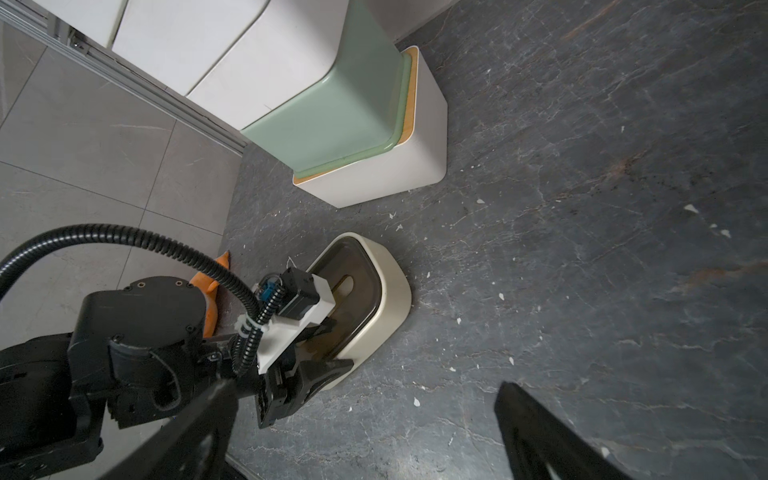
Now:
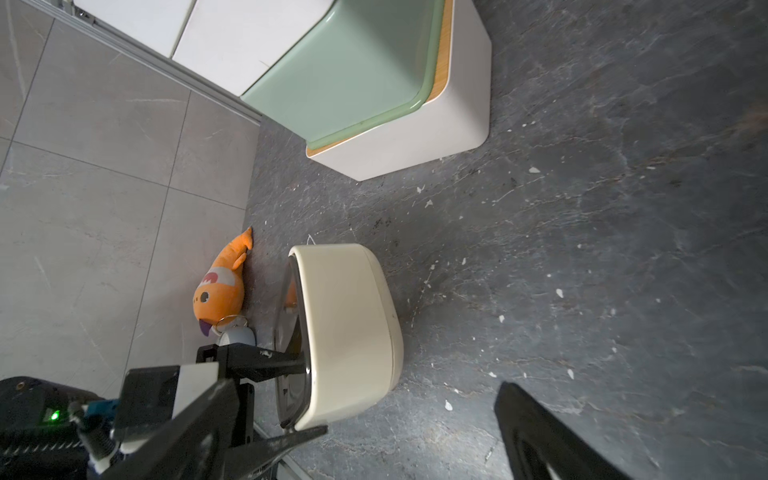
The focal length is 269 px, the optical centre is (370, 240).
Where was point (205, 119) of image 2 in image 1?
[188, 147]
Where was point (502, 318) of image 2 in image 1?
[459, 320]
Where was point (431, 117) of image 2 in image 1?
[400, 156]
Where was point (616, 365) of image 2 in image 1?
[542, 350]
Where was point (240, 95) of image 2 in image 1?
[241, 129]
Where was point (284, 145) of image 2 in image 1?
[266, 175]
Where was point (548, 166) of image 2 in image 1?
[490, 198]
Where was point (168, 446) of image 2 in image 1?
on the gripper
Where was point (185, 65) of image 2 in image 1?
[193, 101]
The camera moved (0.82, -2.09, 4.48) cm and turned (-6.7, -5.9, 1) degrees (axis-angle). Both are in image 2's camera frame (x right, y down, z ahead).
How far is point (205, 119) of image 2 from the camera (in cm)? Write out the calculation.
Same point in image 1: (188, 147)
Lens distortion: small, but non-square pixels can throw off triangulation
Depth by eye ≈ 75.0 cm
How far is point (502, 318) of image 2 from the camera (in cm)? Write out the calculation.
Same point in image 1: (459, 320)
Lens distortion: small
With the camera's turn undone = (459, 320) rotated by (6.7, 5.9, -1) degrees = (489, 287)
Shift in y = 287 − 318 = -31 px
Pixels from centre = 287 − 240 = 47 px
Depth = (focal length × move down − pixels from centre × move ahead) / shift = (269 × (-2.09) − 47 × 4.48) / (-31) = (-562.21 − 210.56) / (-31) = -772.77 / (-31) = 24.9 cm
